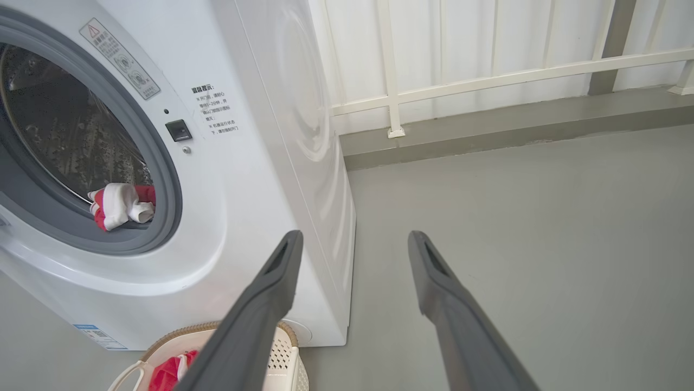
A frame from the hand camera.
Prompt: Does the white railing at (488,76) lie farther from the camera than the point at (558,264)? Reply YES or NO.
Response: YES

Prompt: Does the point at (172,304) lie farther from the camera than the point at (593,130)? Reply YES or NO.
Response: NO

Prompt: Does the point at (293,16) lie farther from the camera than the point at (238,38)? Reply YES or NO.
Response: YES

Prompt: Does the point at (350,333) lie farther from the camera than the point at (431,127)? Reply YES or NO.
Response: NO

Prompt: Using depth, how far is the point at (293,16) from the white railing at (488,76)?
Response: Roughly 89.8 cm

